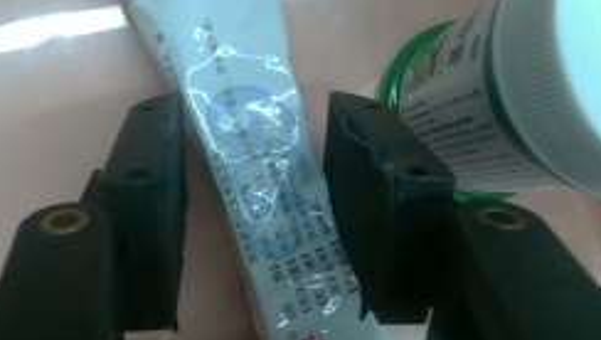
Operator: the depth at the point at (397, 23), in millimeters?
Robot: 120 mm
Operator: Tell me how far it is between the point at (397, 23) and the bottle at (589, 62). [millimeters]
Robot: 58 mm
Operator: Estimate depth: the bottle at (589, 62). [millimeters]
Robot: 67 mm
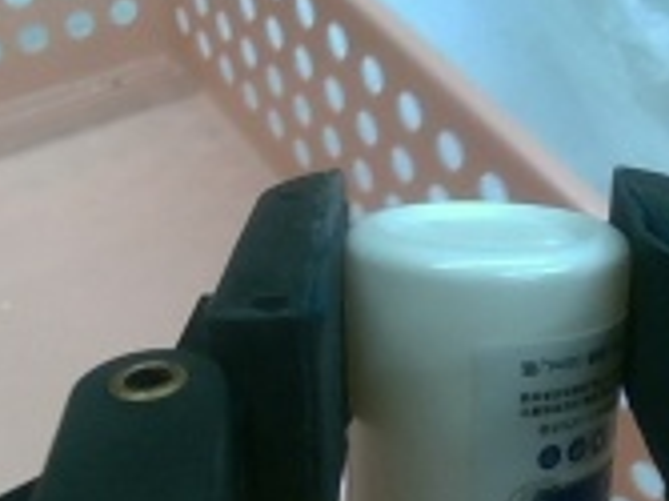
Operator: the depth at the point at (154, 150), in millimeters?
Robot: 286 mm
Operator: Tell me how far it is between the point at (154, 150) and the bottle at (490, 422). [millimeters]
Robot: 216 mm
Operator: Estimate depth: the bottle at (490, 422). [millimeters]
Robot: 89 mm
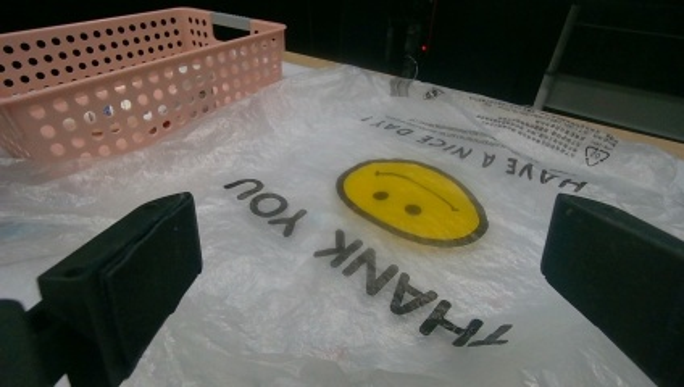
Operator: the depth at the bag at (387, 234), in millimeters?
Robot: 233 mm
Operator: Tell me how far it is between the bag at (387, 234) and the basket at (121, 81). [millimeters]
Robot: 246 mm
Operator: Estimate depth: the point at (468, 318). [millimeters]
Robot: 187 mm
